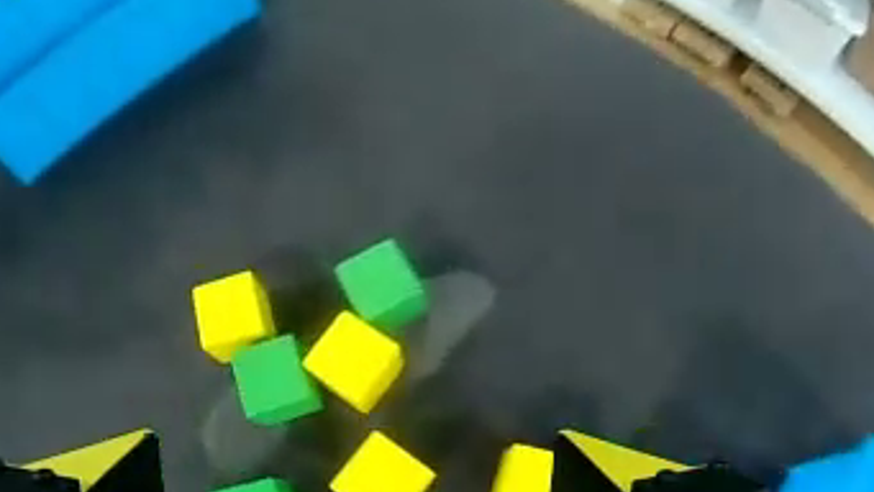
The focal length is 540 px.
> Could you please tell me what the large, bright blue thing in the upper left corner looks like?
A blue box-like object
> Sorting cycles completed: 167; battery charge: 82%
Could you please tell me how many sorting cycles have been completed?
167 cycles
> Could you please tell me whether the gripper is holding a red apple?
No, it isn't.
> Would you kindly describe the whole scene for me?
Several small yellow and green blocks are clustered on a dark surface, between the two gripper fingertips at the bottom edge. A large blue object sits in the upper left corner, and another bit of blue shows at the lower right. In the upper right, a tan edge borders the dark surface, with something white beyond it.
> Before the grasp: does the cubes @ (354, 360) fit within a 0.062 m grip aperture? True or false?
True.
